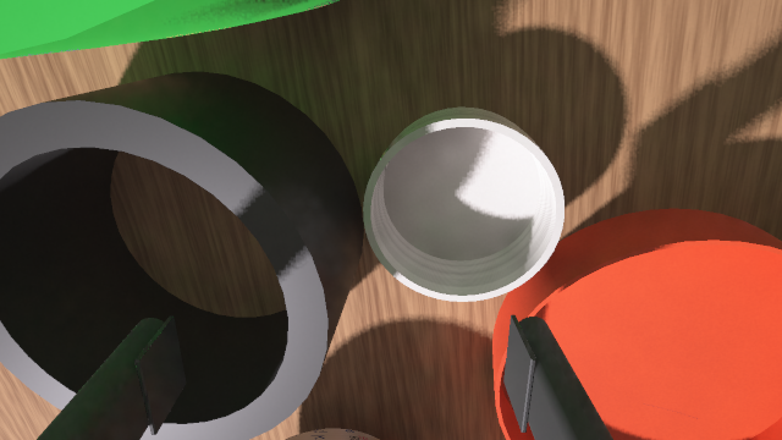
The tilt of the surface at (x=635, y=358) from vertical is 90°.
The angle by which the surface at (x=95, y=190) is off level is 90°.
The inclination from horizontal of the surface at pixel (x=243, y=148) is 90°.
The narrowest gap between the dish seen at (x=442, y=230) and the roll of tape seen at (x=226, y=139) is 0.2 in.
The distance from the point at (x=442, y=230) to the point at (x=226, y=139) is 2.8 in.
